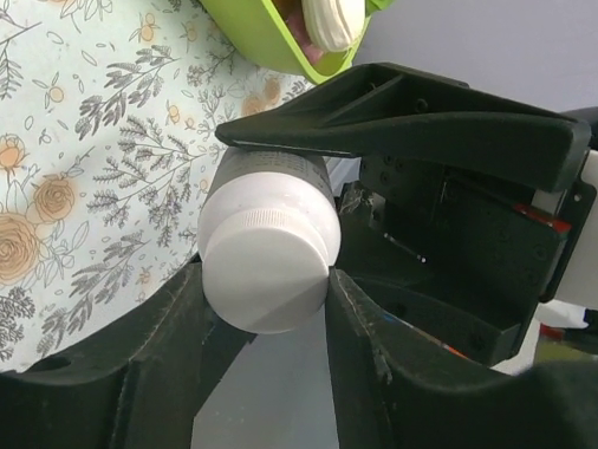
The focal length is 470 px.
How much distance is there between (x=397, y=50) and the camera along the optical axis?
63.0cm

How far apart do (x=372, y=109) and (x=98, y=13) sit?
0.21m

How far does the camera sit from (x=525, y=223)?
171 millimetres

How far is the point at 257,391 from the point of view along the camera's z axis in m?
0.51

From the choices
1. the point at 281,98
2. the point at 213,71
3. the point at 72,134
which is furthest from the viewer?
the point at 281,98

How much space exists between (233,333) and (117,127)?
236 mm

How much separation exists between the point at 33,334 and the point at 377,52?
637 millimetres

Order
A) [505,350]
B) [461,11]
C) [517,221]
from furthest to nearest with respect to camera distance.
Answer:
[461,11] → [517,221] → [505,350]

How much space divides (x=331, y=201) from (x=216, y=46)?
0.28 m

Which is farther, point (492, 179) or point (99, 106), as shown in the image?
point (99, 106)

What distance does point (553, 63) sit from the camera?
558mm

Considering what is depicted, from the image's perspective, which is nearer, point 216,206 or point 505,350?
point 505,350

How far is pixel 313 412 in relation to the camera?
2.121 ft

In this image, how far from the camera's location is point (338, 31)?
353mm

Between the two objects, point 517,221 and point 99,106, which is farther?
point 99,106

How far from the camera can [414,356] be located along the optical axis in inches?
3.70

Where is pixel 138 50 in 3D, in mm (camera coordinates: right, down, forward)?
(-115, -125, 324)

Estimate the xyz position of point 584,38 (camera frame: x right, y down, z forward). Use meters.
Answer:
(0.317, -0.207, 0.529)

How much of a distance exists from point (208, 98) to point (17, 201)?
7.26 inches

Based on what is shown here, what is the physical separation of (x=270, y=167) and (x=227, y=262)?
0.04 m

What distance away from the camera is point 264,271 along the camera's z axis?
139 mm

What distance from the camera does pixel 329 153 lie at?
0.17m

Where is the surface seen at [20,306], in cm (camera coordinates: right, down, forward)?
(-16.8, 5.0, 26.8)
